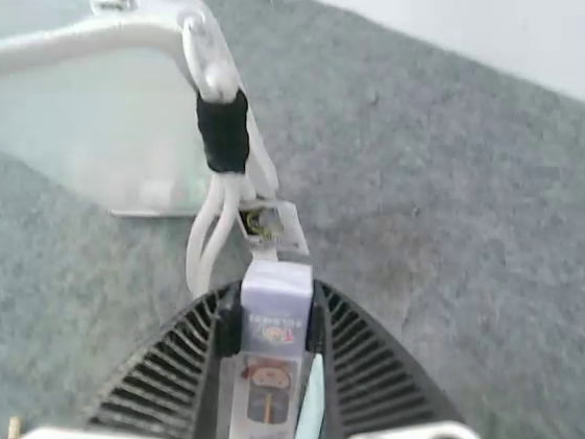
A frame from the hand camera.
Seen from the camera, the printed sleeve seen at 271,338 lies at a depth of 12.2 centimetres.
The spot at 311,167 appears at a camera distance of 35.0 centimetres.
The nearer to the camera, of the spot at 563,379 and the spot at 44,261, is the spot at 563,379.
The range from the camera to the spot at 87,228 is 33.2 centimetres.
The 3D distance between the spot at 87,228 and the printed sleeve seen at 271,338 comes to 25.2 centimetres.
